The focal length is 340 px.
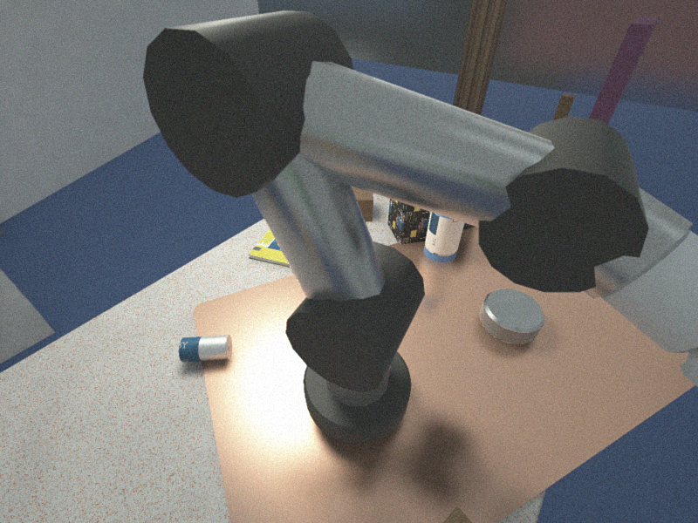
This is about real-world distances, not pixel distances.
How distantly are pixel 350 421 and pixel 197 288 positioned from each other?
0.36 metres

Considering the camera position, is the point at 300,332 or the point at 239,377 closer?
the point at 300,332

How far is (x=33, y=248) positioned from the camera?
1752 millimetres

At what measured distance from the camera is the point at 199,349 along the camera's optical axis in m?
0.46

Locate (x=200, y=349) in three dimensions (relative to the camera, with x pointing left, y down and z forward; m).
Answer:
(0.196, 0.117, 0.455)

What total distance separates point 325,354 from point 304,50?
0.782 ft

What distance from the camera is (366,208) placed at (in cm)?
71.7

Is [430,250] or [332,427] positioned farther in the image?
[430,250]

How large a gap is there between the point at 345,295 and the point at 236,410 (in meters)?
0.24

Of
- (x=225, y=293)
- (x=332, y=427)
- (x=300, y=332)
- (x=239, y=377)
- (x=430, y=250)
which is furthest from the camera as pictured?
(x=430, y=250)

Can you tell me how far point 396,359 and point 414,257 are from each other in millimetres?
254

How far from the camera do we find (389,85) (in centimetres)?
23.5

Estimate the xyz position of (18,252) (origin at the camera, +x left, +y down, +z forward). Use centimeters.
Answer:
(165.8, -4.6, 173.0)

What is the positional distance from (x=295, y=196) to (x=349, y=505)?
1.026ft

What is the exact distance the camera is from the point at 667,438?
1.05 m

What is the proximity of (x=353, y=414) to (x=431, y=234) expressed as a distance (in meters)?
0.35

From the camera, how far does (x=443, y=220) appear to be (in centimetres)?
57.8

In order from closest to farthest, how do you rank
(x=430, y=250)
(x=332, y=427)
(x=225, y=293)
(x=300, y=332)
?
(x=300, y=332)
(x=332, y=427)
(x=225, y=293)
(x=430, y=250)

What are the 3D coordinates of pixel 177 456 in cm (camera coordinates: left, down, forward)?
(19.2, 21.8, 38.5)

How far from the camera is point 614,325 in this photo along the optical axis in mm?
523

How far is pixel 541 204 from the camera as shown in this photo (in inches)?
9.04

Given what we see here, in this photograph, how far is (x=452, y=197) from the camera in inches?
9.54

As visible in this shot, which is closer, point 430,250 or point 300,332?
point 300,332
